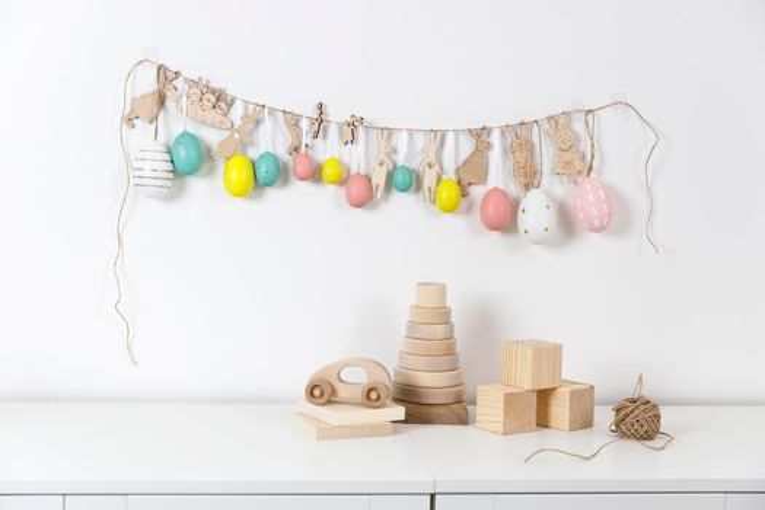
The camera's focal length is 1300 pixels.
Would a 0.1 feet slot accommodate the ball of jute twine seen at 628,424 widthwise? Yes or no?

no

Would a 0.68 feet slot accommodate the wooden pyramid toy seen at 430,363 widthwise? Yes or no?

yes

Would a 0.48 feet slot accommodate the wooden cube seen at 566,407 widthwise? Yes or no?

yes

